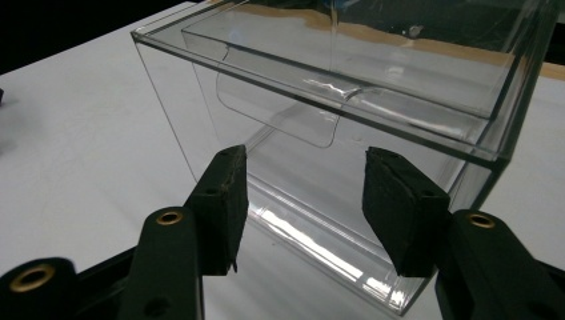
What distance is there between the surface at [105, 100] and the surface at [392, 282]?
0.326 metres.
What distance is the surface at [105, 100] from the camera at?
0.316 metres.
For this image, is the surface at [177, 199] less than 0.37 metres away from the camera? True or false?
True.
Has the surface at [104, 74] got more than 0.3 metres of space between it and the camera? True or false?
True.
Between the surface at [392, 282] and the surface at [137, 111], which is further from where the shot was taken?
The surface at [137, 111].
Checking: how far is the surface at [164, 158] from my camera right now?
0.244 metres.
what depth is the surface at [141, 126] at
0.278 metres.
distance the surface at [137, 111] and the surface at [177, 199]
0.135 metres.
